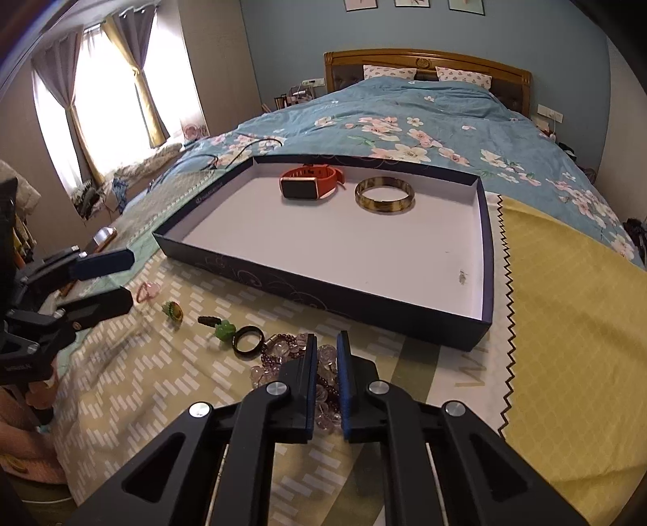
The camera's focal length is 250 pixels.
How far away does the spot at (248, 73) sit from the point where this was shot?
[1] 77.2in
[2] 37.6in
[1] 77.2in

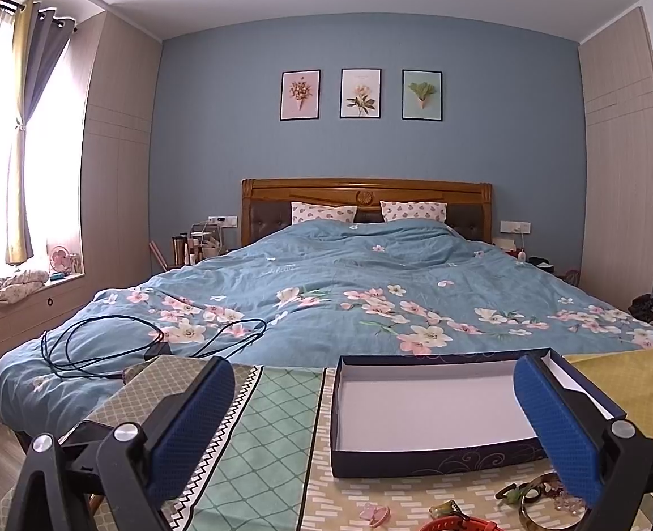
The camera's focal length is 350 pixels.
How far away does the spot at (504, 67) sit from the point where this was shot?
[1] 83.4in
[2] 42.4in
[1] 83.4in

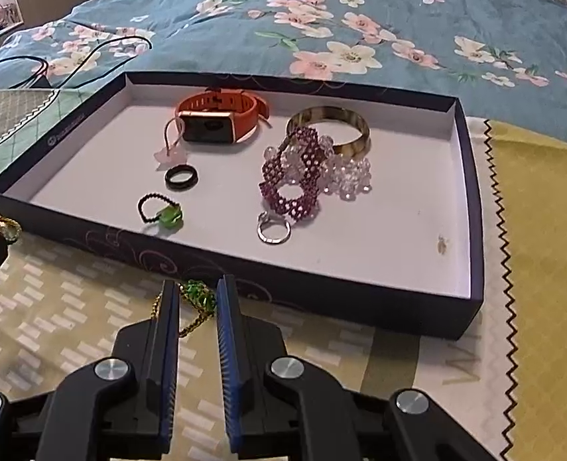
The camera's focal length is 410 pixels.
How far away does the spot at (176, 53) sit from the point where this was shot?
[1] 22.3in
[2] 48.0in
[1] 22.3in

